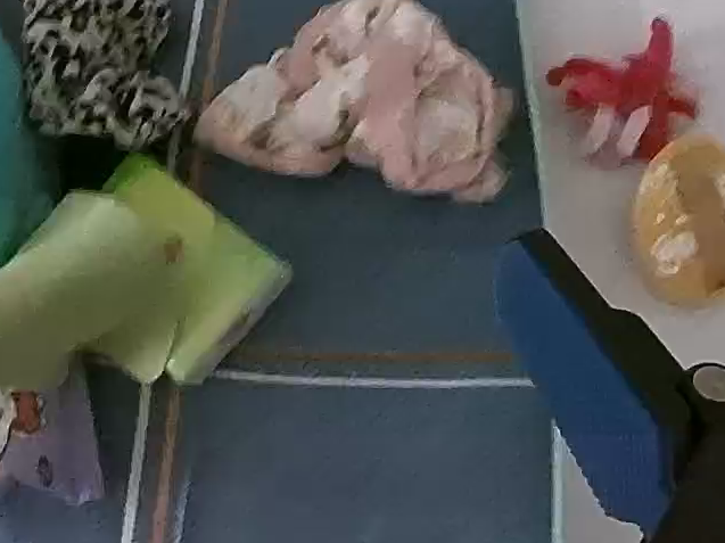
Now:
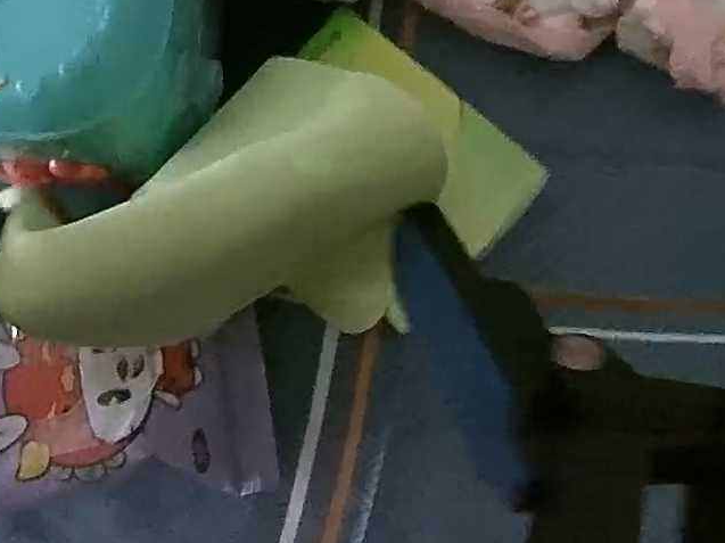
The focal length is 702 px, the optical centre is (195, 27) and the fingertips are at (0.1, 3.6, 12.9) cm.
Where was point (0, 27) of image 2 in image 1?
out of view
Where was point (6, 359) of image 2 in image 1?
out of view
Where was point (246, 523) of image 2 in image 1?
[97, 529]
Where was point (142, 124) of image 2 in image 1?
out of view
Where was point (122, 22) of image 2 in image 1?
out of view
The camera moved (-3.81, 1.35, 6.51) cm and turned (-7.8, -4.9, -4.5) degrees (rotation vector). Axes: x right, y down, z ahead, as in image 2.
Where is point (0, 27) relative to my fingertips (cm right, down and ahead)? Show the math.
In image 1: out of view, so can't triangulate
Estimated depth ≈ 11.9 cm
Right of the camera = (x - centre x) * depth / focal length = (0 - 195) * 11.9 / 702 = -3.3 cm
Down from the camera = (y - centre y) * depth / focal length = (27 - 27) * 11.9 / 702 = 0.0 cm
Offset = (right, down, depth) - fingertips = (-3.3, 0.0, 11.9) - (0.1, 3.6, 12.9) = (-3.4, -3.6, -1.0) cm
Between the fingers? no
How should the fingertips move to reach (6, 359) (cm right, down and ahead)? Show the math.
In image 1: out of view, so can't triangulate
Estimated depth ≈ 14.7 cm
Right of the camera ≈ -4.4 cm
Down from the camera ≈ 7.8 cm
Offset = (right, down, depth) - fingertips = (-4.4, 7.8, 14.7) - (0.1, 3.6, 12.9) = (-4.5, 4.2, 1.8) cm
Between the fingers? no
